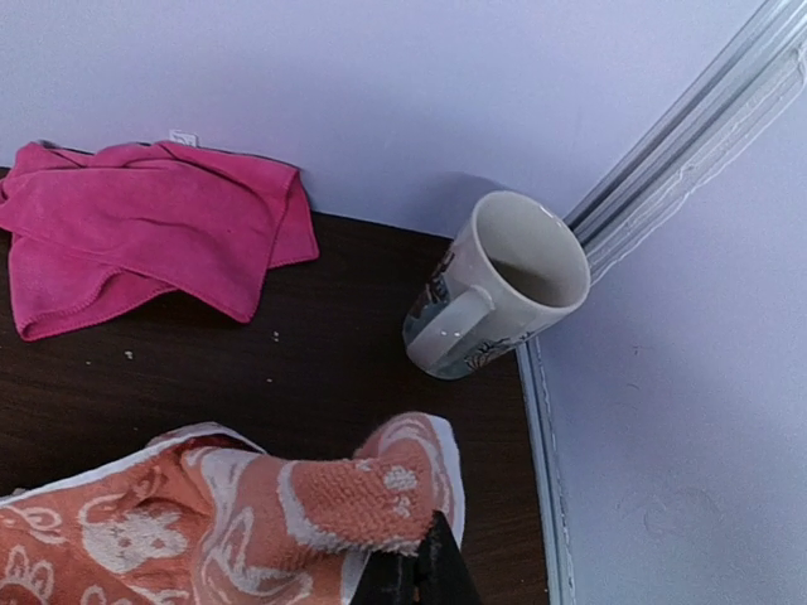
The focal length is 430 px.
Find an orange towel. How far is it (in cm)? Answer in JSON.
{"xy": [96, 553], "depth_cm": 17.7}
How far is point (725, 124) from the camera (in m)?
0.254
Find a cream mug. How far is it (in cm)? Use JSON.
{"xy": [488, 271], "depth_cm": 23.5}
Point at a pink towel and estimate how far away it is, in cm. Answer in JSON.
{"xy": [121, 226], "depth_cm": 25.2}
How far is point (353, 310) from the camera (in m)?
0.351
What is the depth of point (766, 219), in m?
0.230
